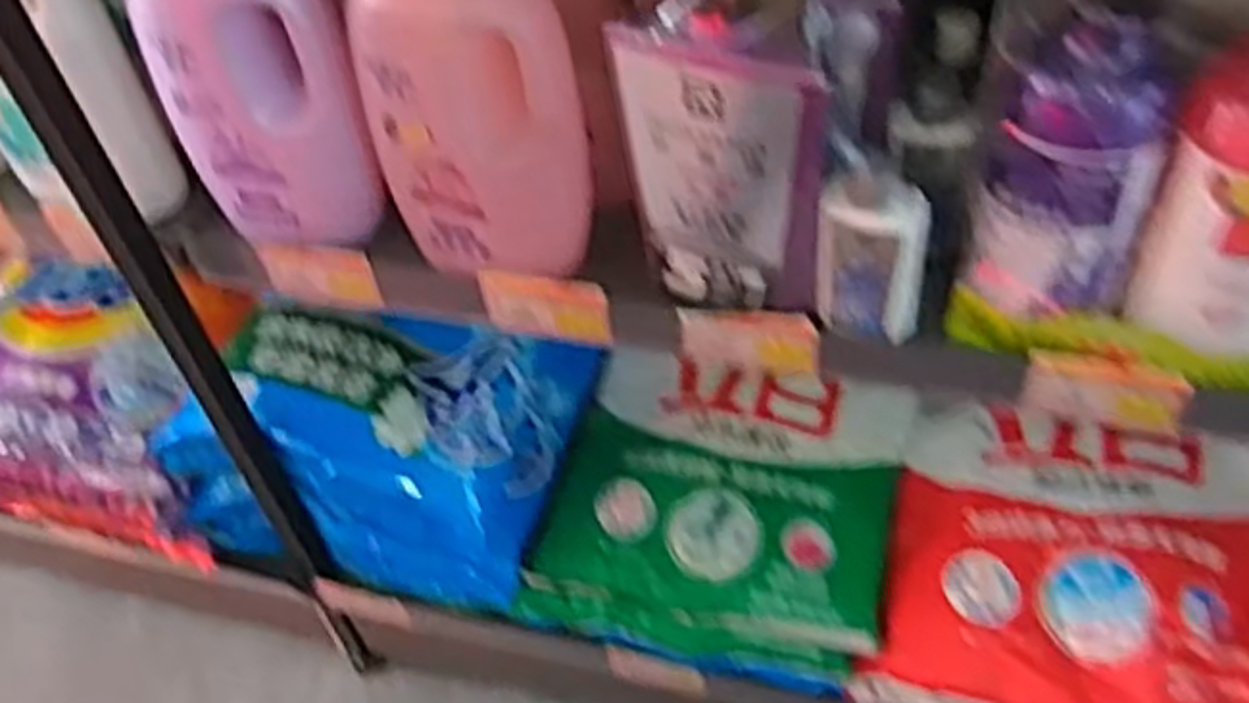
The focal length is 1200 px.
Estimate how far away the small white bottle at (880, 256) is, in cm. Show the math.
Endpoints: (883, 169), (869, 336)
Actual size ≈ 8.3 cm
Size in the image = √((883 - 869)² + (336 - 169)²) = 168 px
Distance = focal length × actual size / size in the image = 1200 × 8.3 / 168 = 59.3 cm
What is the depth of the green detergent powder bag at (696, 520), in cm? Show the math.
Endpoints: (558, 484), (889, 538)
Actual size ≈ 25.3 cm
Size in the image = √((889 - 558)² + (538 - 484)²) = 335 px
Distance = focal length × actual size / size in the image = 1200 × 25.3 / 335 = 90.6 cm
